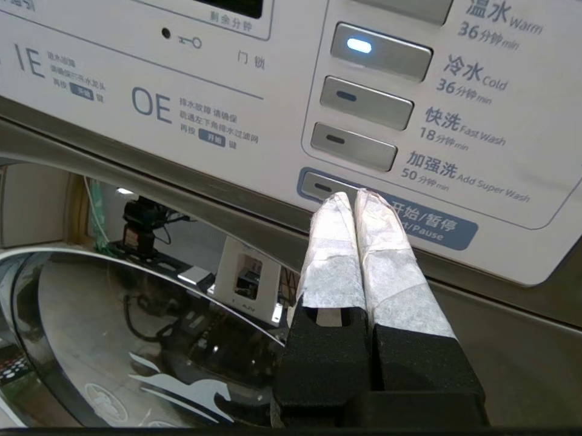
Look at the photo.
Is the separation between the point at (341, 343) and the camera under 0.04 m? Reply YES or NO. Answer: NO
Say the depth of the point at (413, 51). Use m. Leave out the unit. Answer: 0.106
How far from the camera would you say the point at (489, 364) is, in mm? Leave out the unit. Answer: 171
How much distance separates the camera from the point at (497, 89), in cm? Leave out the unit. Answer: 10.4
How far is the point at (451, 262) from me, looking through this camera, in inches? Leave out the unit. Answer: 5.6
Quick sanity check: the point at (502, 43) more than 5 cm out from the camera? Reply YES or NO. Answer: YES
